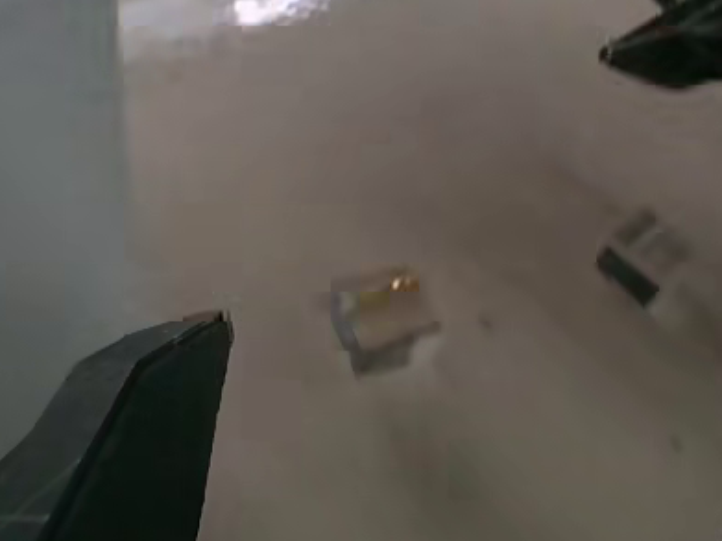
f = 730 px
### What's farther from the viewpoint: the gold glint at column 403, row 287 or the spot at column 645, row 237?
spot at column 645, row 237

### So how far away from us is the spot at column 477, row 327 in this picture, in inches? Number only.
10.9

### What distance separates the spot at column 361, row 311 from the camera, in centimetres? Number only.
27.2

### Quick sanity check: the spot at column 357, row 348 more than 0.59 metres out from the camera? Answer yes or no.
No

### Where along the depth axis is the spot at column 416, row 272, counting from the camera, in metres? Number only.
0.291

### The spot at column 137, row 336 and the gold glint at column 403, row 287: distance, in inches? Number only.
8.1

